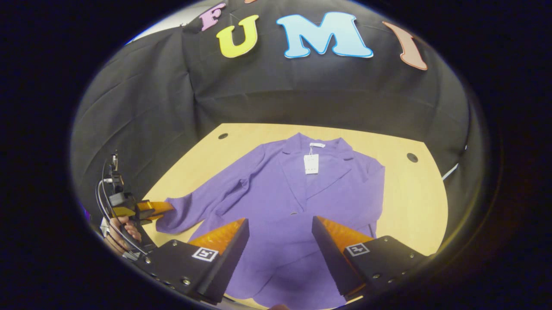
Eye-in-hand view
Pixel (343,168) sits 36cm from the camera.
The estimated depth of pixel (266,79) from the camera is 54cm.
Relative to the camera, pixel (307,114) sits at a depth of 59cm.
In the depth comparison of pixel (182,227) and pixel (189,167), the closer one is pixel (182,227).
Given pixel (175,100) and pixel (172,160), the farther one from the lens is pixel (172,160).
Measured point to point, pixel (175,100) and pixel (307,114) are 95cm apart.
